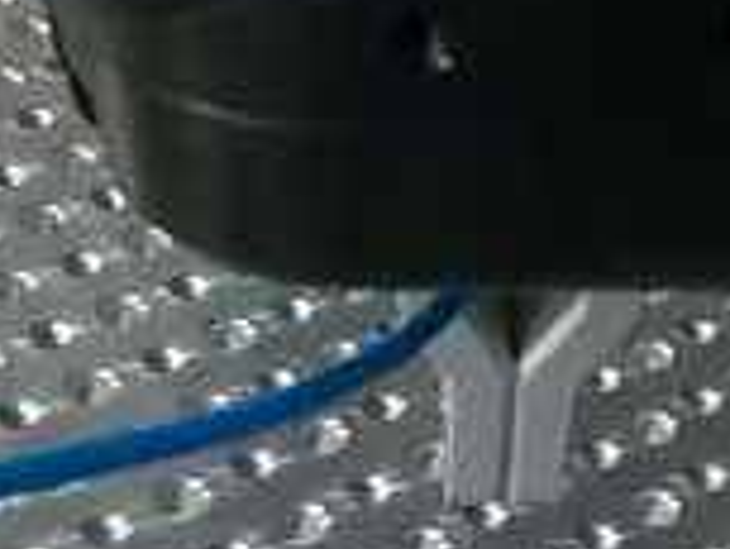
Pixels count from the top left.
Let me know whether pixel (384, 317) is farther from the camera than 10 cm. Answer: yes
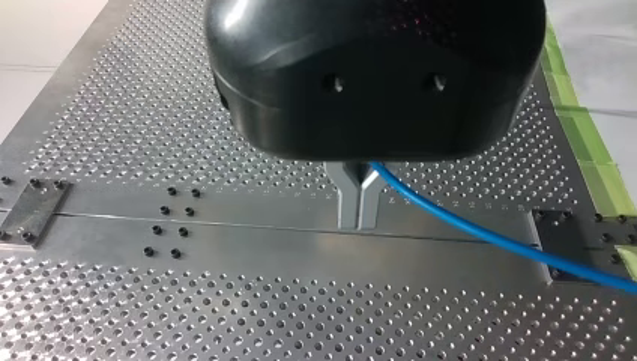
Let me know whether pixel (434, 333) is farther from the camera than 20 cm. Answer: yes
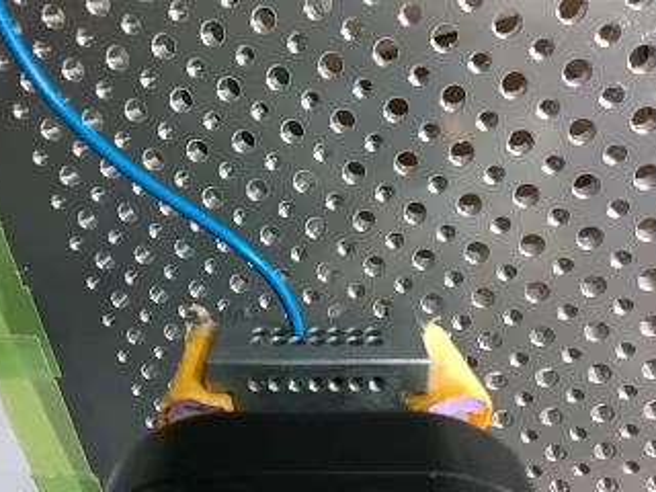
Let me know whether pixel (148, 171) is farther from the camera than 10 cm. Answer: yes
